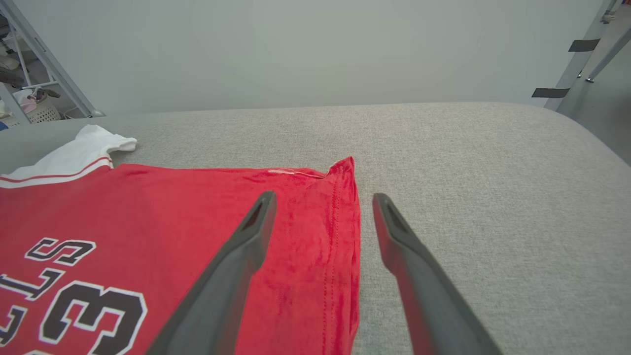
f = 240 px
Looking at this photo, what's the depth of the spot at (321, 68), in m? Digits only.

0.510

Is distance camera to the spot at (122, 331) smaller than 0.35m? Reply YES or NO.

YES.

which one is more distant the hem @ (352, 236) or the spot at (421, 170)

spot at (421, 170)

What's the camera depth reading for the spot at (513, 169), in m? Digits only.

0.236

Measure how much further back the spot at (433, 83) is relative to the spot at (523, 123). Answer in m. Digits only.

0.200

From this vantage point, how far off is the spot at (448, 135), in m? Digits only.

0.284

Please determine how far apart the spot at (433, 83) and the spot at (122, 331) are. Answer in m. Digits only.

0.587

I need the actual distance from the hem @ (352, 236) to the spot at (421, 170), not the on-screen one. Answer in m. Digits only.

0.108

